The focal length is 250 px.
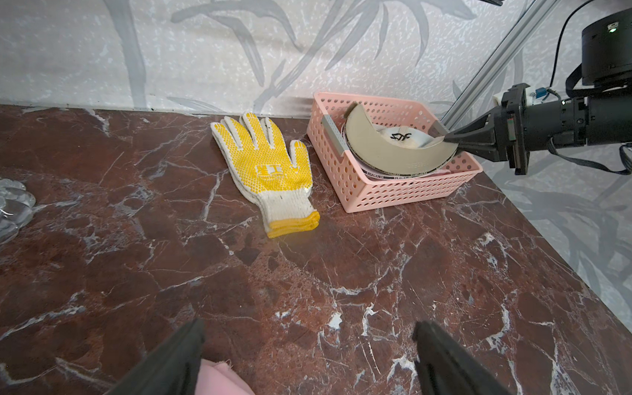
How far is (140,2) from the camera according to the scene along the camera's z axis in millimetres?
324

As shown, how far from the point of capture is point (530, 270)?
49.3cm

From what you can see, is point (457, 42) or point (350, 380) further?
point (457, 42)

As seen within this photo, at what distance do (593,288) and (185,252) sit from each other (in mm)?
817

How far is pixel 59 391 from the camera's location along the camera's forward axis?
0.20m

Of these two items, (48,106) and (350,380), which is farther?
(48,106)

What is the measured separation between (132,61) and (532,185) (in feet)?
2.89

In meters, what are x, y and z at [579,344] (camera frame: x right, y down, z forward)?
(0.423, 0.221, 0.421)

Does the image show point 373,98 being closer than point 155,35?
No

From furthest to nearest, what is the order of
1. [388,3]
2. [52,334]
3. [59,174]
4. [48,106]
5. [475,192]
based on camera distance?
[475,192]
[388,3]
[48,106]
[59,174]
[52,334]

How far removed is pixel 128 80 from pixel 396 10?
19.28 inches

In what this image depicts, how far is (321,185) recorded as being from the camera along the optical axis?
433mm

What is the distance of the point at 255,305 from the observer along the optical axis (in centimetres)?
28.4

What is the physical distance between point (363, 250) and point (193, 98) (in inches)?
15.23

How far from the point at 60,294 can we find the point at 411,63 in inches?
27.67

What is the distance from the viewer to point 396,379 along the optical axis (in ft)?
0.95

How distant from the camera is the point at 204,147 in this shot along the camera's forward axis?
0.39 m

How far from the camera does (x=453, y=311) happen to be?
37.4cm

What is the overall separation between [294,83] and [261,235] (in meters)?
0.32

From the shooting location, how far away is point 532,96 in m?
0.36

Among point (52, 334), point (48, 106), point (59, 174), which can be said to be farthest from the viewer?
point (48, 106)

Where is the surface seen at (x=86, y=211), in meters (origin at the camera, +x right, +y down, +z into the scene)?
(-0.263, 0.015, 0.278)

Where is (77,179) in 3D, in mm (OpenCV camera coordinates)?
(-291, -20, 296)
